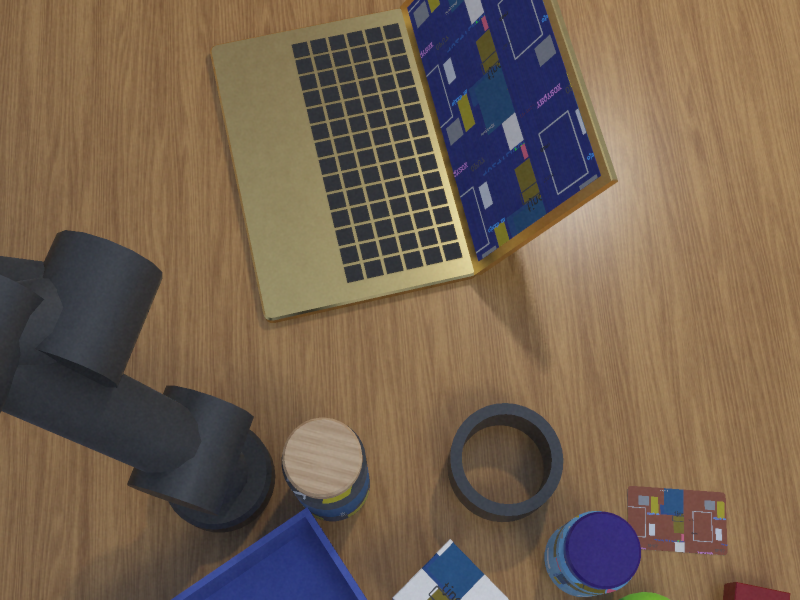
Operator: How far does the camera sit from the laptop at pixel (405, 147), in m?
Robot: 0.972
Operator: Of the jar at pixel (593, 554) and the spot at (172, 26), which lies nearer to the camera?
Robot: jar at pixel (593, 554)
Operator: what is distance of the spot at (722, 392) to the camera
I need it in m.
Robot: 0.908
